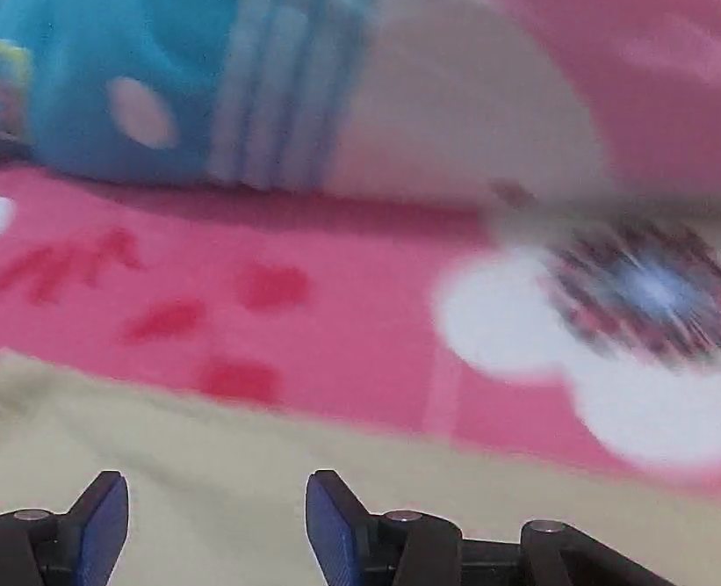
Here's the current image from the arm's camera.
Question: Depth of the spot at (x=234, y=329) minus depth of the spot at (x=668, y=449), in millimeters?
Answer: 109

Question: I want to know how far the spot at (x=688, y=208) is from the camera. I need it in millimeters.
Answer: 416

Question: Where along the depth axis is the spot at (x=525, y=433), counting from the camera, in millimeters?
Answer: 294

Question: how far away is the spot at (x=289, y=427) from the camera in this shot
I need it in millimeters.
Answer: 277

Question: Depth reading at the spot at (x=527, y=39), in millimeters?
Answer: 326

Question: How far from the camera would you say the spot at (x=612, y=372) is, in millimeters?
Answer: 316

